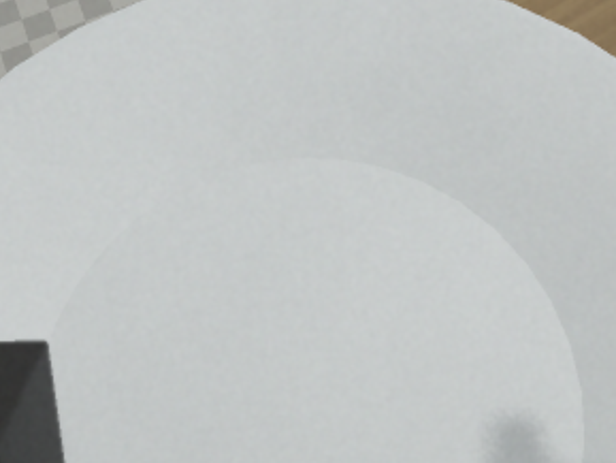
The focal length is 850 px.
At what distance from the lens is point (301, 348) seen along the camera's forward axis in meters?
0.201

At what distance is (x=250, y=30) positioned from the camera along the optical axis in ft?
0.734

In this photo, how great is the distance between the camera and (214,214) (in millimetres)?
216

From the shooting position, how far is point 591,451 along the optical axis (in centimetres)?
18.8

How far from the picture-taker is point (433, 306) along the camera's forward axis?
0.668 ft

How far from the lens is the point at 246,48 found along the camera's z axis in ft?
0.733

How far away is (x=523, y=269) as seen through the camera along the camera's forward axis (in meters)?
0.206

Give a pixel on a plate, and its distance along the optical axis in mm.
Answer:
[325, 267], 209 mm
